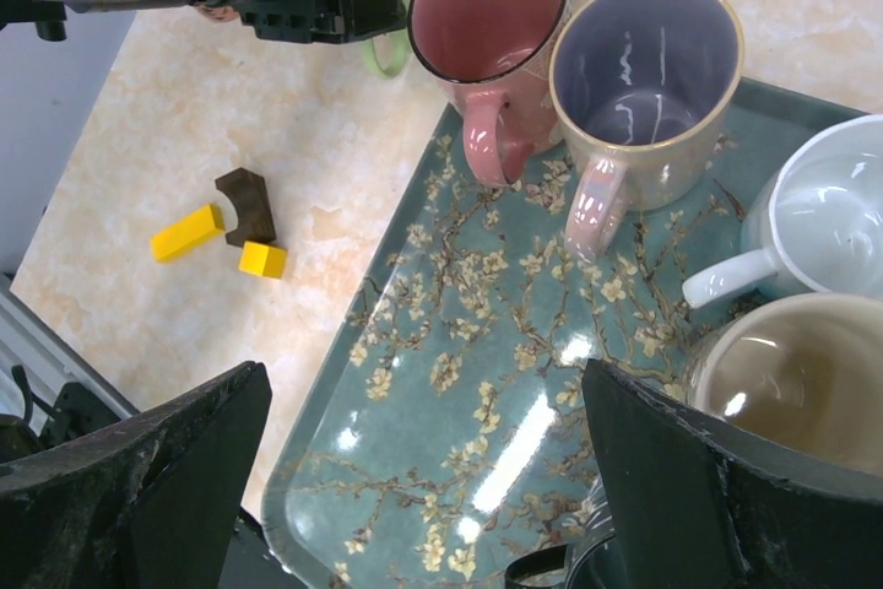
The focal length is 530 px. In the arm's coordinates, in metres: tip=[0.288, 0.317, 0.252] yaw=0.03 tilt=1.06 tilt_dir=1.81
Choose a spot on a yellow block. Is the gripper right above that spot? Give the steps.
Yellow block: pixel (199, 227)
Going straight down, the gripper lands at: (545, 377)
Offset right in the picture: about -0.300 m
Offset up in the picture: about 0.131 m
Picture right, in the arm's axes = (cos(yaw), sin(yaw)) = (cos(0.03), sin(0.03)) = (1.000, 0.030)
Picture up, in the arm's axes = (-sin(yaw), cos(yaw)) = (-0.030, 1.000)
Move = offset right * picture right + offset up * picture up = -0.300 * (1.000, 0.030) + 0.131 * (-0.030, 1.000) = (-0.304, 0.122) m
Target = tip + move = (0.288, 0.317) + (-0.304, 0.122) = (-0.016, 0.439) m
Distance to move = sqrt((-0.304)^2 + 0.122^2) = 0.328 m
Lined up (within 0.02 m)? 0.328 >= 0.02, so no
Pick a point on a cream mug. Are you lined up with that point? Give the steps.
Cream mug: pixel (827, 373)
Going straight down, the gripper lands at: (545, 377)
Offset right in the picture: about 0.155 m
Offset up in the picture: about 0.001 m
Picture right, in the arm's axes = (cos(yaw), sin(yaw)) = (cos(0.03), sin(0.03)) = (1.000, 0.030)
Picture up, in the arm's axes = (-sin(yaw), cos(yaw)) = (-0.030, 1.000)
Move = offset right * picture right + offset up * picture up = 0.155 * (1.000, 0.030) + 0.001 * (-0.030, 1.000) = (0.155, 0.006) m
Target = tip + move = (0.288, 0.317) + (0.155, 0.006) = (0.443, 0.323) m
Distance to move = sqrt(0.155^2 + 0.006^2) = 0.155 m
Lined up (within 0.02 m)? 0.155 >= 0.02, so no
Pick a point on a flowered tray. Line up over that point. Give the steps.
Flowered tray: pixel (433, 473)
Going straight down, the gripper lands at: (545, 377)
Offset right in the picture: about -0.083 m
Offset up in the picture: about -0.068 m
Picture right, in the arm's axes = (cos(yaw), sin(yaw)) = (cos(0.03), sin(0.03)) = (1.000, 0.030)
Picture up, in the arm's axes = (-sin(yaw), cos(yaw)) = (-0.030, 1.000)
Move = offset right * picture right + offset up * picture up = -0.083 * (1.000, 0.030) + (-0.068) * (-0.030, 1.000) = (-0.081, -0.070) m
Target = tip + move = (0.288, 0.317) + (-0.081, -0.070) = (0.207, 0.247) m
Distance to move = sqrt((-0.081)^2 + (-0.070)^2) = 0.107 m
Lined up before the move (within 0.02 m)? 0.107 >= 0.02, so no
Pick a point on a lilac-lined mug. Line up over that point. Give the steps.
Lilac-lined mug: pixel (646, 61)
Going straight down, the gripper lands at: (545, 377)
Offset right in the picture: about 0.072 m
Offset up in the picture: about 0.181 m
Picture right, in the arm's axes = (cos(yaw), sin(yaw)) = (cos(0.03), sin(0.03)) = (1.000, 0.030)
Picture up, in the arm's axes = (-sin(yaw), cos(yaw)) = (-0.030, 1.000)
Move = offset right * picture right + offset up * picture up = 0.072 * (1.000, 0.030) + 0.181 * (-0.030, 1.000) = (0.067, 0.183) m
Target = tip + move = (0.288, 0.317) + (0.067, 0.183) = (0.355, 0.500) m
Distance to move = sqrt(0.067^2 + 0.183^2) = 0.195 m
Lined up before the move (within 0.02 m)? 0.195 >= 0.02, so no
